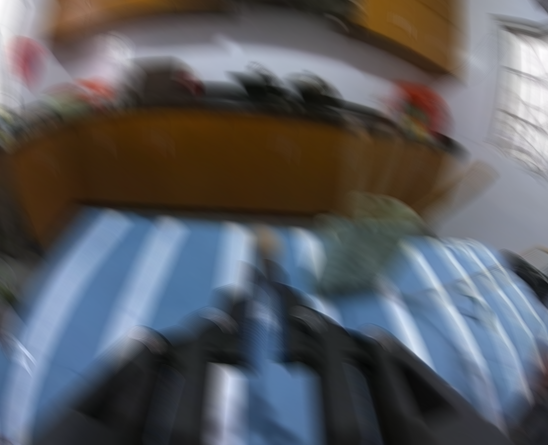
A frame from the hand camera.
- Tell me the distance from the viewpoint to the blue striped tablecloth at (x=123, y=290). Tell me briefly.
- It's 0.27 meters away.
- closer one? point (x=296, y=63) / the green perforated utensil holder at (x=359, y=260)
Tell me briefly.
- It's the green perforated utensil holder at (x=359, y=260).
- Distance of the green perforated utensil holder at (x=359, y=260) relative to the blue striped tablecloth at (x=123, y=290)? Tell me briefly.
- About 0.33 meters, straight-line.
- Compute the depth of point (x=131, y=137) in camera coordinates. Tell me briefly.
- Its depth is about 1.15 meters.
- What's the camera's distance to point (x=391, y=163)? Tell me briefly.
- I'd estimate 1.48 meters.
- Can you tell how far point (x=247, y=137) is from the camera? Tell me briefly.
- About 1.28 meters from the camera.
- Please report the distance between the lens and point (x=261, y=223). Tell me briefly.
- Roughly 1.59 meters.
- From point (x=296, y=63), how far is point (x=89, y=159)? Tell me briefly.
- About 1.70 meters, straight-line.
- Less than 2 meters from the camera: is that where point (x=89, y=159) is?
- Yes
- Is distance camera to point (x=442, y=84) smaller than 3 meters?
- Yes
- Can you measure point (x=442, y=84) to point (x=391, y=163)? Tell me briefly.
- Around 1.22 meters.
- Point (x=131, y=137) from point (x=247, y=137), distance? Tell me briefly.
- 0.73 meters or so.
